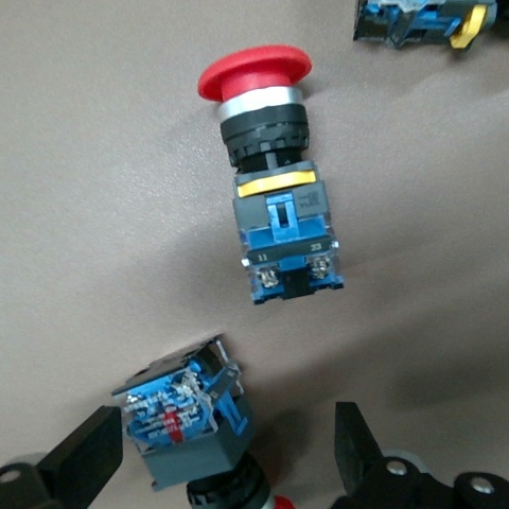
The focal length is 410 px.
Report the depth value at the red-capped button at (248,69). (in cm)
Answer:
I'd say 12.4 cm.
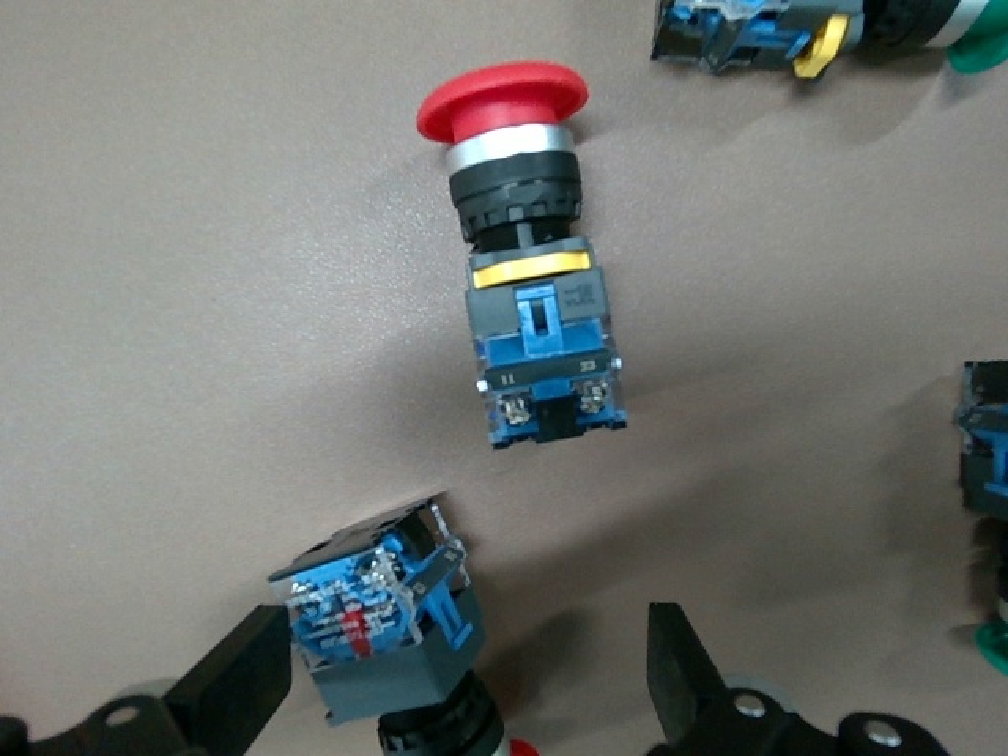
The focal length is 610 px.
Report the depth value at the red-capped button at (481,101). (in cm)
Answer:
I'd say 12.4 cm.
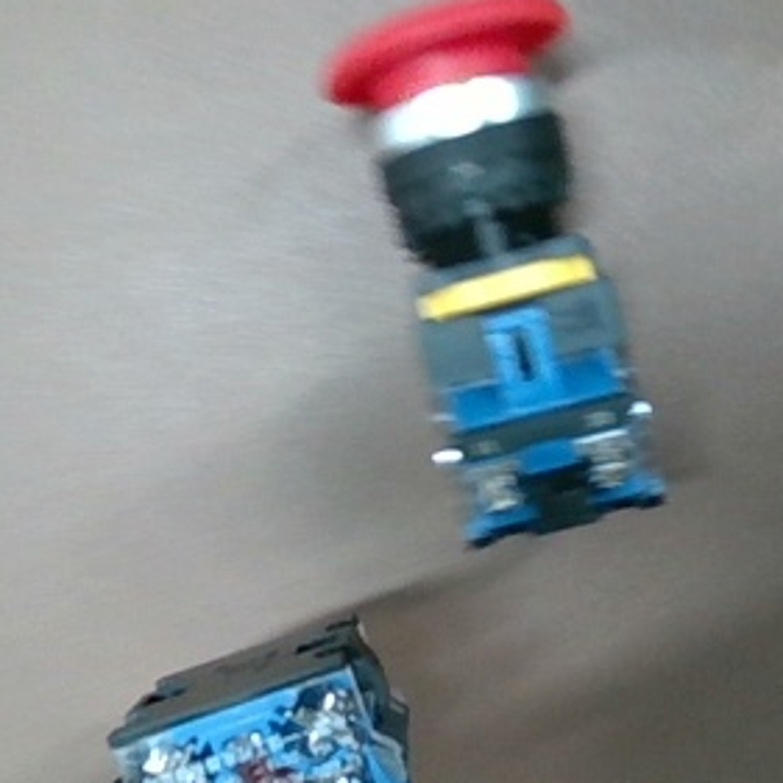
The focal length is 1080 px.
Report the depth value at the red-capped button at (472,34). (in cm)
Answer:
I'd say 15.1 cm.
